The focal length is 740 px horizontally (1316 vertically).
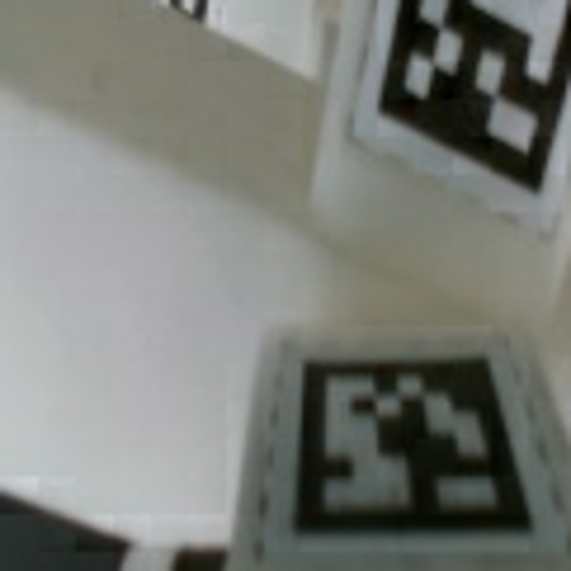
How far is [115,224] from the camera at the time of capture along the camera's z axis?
85 millimetres

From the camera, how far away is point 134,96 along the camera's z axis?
0.09 metres

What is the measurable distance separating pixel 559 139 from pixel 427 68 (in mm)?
16

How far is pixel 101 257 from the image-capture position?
0.09m

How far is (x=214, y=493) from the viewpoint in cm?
9.4

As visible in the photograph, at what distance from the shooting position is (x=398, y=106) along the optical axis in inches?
3.16

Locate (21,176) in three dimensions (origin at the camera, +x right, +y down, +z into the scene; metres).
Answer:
(-0.029, -0.007, 0.084)

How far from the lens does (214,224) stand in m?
0.09

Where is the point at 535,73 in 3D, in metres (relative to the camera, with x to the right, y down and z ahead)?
(0.027, -0.013, 0.078)

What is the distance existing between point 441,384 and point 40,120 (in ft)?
0.15

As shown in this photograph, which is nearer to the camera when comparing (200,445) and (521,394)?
(521,394)

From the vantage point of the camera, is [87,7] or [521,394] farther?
[87,7]

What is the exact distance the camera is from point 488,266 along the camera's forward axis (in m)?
0.09

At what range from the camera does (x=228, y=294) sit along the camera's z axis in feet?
0.28

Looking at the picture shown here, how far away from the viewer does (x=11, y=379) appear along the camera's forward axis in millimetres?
91

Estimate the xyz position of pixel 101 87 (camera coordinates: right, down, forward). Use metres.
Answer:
(-0.021, -0.013, 0.088)

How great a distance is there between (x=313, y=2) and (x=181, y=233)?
69 millimetres

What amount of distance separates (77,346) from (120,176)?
0.53 inches

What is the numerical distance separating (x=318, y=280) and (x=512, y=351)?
0.072ft
